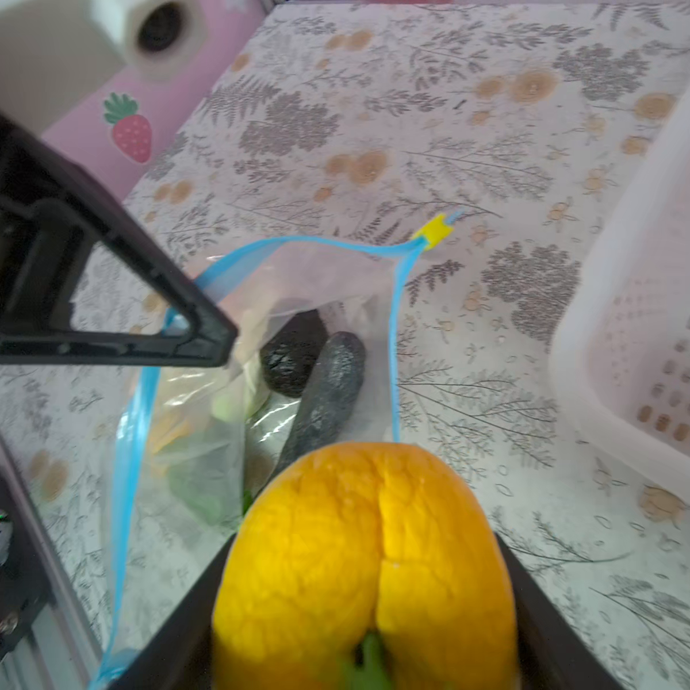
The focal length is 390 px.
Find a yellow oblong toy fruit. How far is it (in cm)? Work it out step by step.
Location: (367, 547)
Opposite edges: (225, 566), (505, 566)
Size in the image = 505 - 225 = 280 px
Real size ≈ 4.9 cm
Depth = focal length × real size / size in the image = 390 × 4.9 / 280 = 6.8 cm
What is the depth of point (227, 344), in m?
0.136
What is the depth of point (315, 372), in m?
0.285
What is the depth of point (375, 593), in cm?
6.4
